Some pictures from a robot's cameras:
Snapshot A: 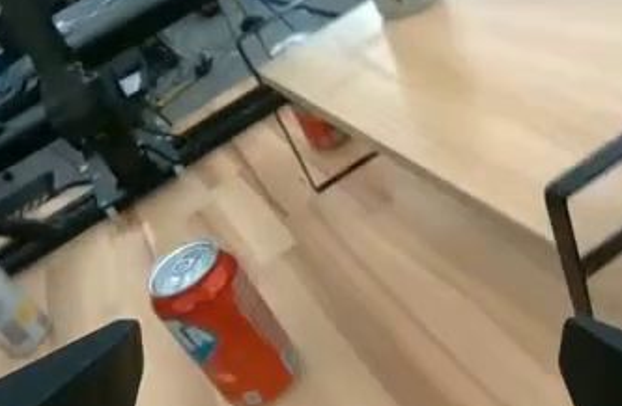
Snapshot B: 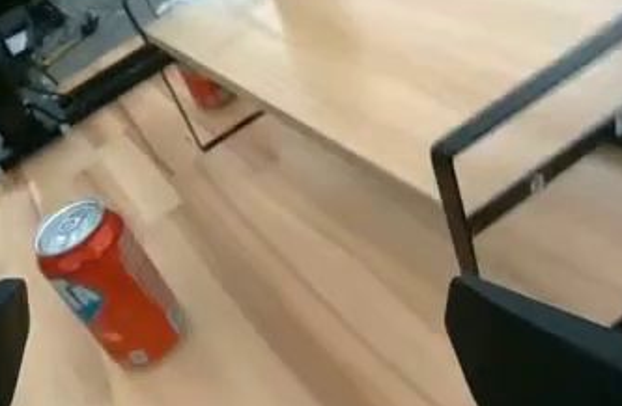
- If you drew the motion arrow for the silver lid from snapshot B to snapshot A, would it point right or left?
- Right
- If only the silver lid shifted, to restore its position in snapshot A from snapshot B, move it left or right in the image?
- Right
